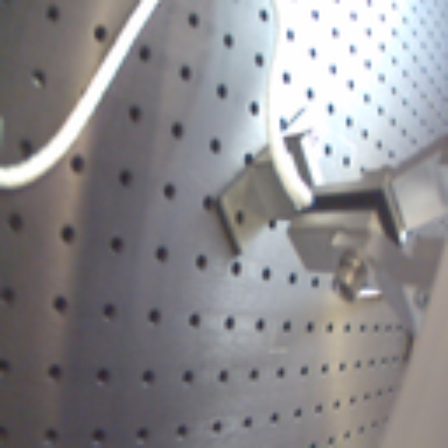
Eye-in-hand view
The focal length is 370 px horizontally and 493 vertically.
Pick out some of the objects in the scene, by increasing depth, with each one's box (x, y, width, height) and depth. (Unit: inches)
white cable: [0, 0, 161, 189], 5.5 in
metal bracket: [217, 150, 81, 102], 8.8 in

